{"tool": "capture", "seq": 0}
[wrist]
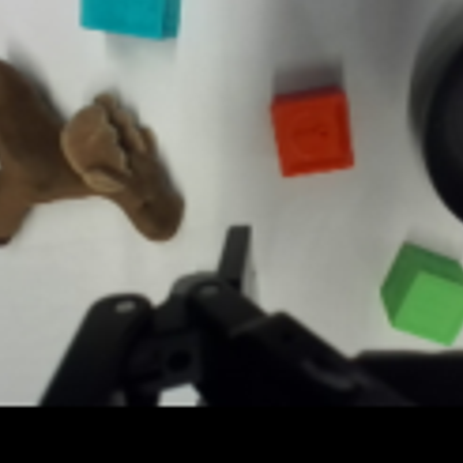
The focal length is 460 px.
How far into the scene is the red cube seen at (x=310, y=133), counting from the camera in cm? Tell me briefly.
Roughly 33.0 centimeters.
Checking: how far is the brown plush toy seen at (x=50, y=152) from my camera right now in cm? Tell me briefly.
Roughly 38.2 centimeters.
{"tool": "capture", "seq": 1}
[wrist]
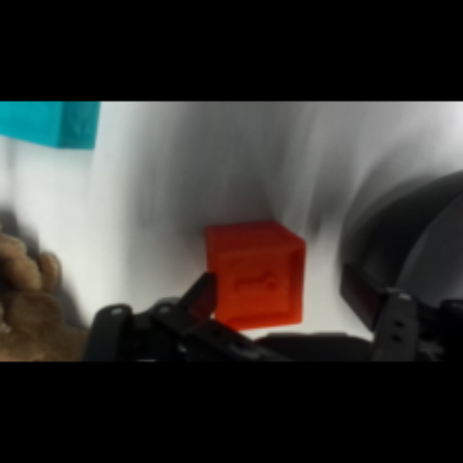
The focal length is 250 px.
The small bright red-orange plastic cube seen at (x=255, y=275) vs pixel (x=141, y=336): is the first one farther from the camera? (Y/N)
Y
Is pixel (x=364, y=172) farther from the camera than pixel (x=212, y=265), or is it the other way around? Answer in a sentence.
It would be pixel (x=364, y=172).
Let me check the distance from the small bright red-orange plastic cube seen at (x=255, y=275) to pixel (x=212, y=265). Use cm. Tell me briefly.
roughly 2.7 centimeters
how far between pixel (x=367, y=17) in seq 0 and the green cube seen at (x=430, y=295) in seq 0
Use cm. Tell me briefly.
Around 23.4 centimeters.
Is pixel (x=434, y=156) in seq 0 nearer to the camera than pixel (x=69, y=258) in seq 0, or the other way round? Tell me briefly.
Looks like pixel (x=434, y=156) in seq 0.
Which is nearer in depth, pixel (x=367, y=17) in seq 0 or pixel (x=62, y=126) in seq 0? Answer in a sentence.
Pixel (x=367, y=17) in seq 0 sits closer.
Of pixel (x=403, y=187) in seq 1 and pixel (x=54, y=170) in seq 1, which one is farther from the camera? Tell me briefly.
Farther: pixel (x=403, y=187) in seq 1
